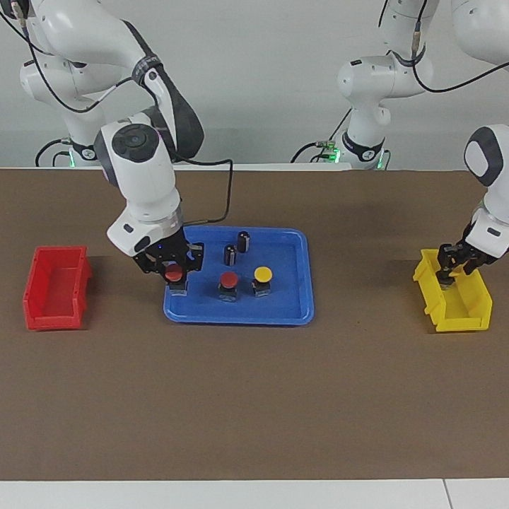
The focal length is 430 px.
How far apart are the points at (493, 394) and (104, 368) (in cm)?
79.8
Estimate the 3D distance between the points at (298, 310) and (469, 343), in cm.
37.5
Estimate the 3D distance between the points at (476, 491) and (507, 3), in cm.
84.6
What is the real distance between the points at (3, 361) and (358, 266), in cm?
82.6
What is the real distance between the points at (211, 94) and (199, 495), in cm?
145.8
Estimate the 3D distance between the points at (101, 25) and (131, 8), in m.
0.905
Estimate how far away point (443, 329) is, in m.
0.943
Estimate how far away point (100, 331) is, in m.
0.951
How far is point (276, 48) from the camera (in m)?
1.604
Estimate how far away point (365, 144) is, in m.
1.283
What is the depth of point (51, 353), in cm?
92.0
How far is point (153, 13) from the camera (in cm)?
148.8
